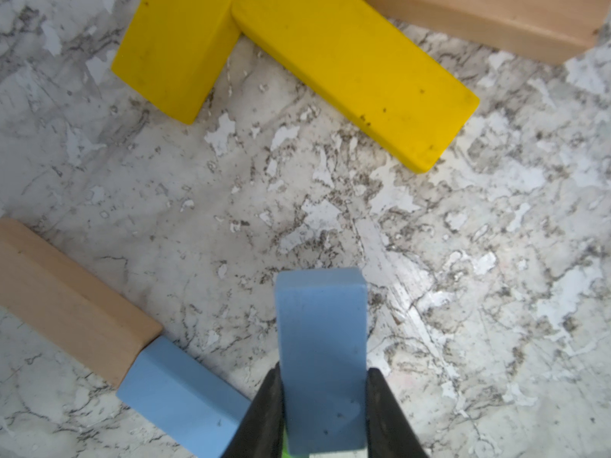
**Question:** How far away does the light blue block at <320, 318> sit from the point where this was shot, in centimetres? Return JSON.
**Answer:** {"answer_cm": 7.5}

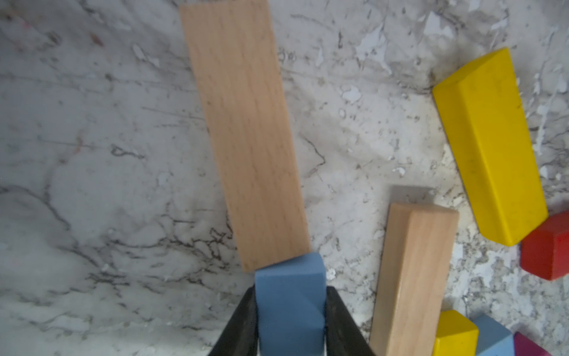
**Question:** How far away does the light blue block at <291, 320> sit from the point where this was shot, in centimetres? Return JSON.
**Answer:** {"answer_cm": 8.1}

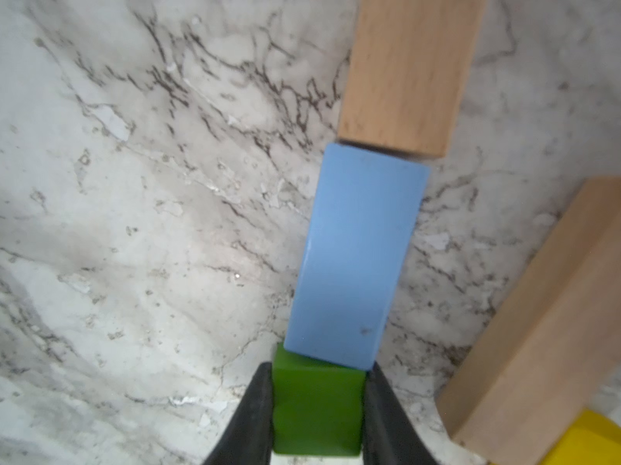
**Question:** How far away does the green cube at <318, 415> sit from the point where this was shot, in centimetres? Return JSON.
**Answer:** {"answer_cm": 8.4}

